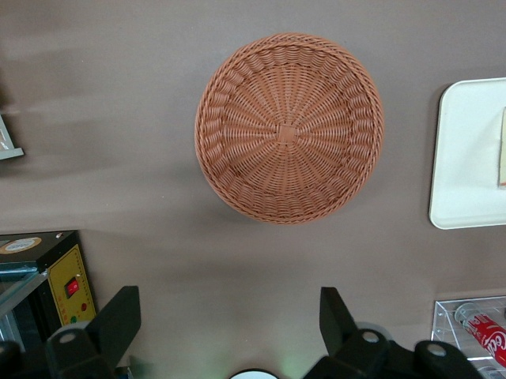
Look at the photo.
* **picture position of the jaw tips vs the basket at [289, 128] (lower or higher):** lower
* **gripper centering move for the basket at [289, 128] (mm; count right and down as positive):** 72, -102
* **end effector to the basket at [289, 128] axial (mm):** 370
